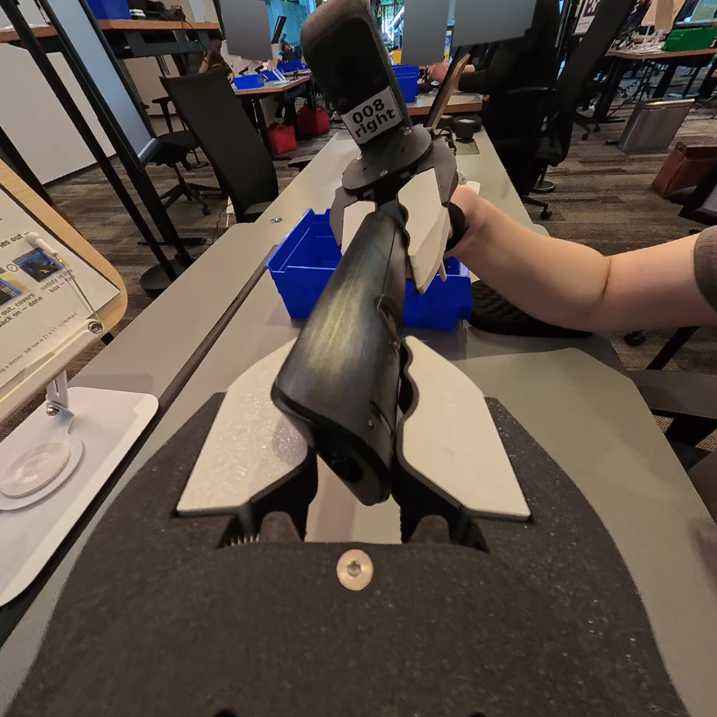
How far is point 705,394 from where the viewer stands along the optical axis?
1.573 ft

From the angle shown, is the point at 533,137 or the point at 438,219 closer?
the point at 438,219

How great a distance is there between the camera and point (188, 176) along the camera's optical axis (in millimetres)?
3628

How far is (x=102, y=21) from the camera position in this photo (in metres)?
1.43

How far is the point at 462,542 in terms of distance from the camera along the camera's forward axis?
2.57 inches

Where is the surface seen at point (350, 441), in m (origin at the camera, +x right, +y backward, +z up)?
(-0.002, -0.068, -0.019)

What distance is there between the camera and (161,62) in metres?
3.28

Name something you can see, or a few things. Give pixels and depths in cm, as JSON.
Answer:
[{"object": "grey desk", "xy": [186, 310], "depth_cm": 54.0}, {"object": "counter", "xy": [543, 388], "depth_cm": 37.5}, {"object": "blue bin", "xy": [306, 271], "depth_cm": 41.9}, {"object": "remote", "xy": [349, 368], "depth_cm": 7.8}]

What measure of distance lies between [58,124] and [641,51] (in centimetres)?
649.1

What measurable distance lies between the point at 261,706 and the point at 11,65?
593.5 centimetres

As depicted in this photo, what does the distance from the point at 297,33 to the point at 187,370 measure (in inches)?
256.30

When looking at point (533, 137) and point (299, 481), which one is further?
point (533, 137)

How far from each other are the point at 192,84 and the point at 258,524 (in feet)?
5.01

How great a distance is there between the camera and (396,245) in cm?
15.8

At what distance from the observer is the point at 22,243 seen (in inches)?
10.41

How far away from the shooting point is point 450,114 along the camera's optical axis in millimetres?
1549

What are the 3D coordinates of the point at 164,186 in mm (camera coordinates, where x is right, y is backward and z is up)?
(-2253, -3493, 1997)
